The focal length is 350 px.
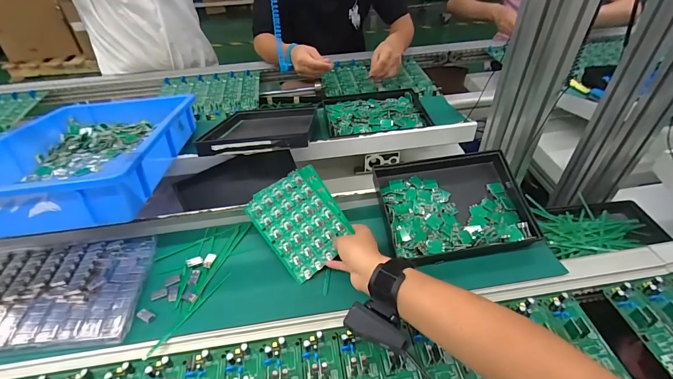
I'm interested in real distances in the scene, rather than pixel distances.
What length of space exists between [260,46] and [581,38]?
87.7 cm

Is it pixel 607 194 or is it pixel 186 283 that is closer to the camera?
pixel 186 283

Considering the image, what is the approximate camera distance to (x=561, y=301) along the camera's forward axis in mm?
477

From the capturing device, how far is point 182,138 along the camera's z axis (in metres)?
0.728

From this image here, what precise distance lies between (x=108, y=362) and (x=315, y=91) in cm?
91.6

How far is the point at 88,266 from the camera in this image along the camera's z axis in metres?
0.515

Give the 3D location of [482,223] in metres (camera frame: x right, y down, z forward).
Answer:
(0.232, 0.054, 0.553)

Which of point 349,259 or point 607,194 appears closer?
point 349,259

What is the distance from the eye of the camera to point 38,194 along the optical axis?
17.43 inches

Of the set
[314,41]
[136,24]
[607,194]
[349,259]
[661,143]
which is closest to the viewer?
[349,259]

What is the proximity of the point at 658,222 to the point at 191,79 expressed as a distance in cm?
120.1

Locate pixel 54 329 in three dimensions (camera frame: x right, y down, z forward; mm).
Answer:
(-375, 185, 463)

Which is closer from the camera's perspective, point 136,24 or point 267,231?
point 267,231

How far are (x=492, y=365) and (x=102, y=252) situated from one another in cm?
54.9

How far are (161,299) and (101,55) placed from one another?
939 mm

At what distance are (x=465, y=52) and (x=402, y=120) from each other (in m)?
0.562

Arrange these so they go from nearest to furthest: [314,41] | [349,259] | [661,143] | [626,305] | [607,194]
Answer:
[349,259]
[626,305]
[661,143]
[607,194]
[314,41]

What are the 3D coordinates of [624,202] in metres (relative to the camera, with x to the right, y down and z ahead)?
(0.599, 0.028, 0.726)

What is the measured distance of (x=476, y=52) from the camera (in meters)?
1.176

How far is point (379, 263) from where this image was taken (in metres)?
0.396

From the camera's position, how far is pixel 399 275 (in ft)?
1.235

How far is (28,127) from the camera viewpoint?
2.166 ft

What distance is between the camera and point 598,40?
1.181 m
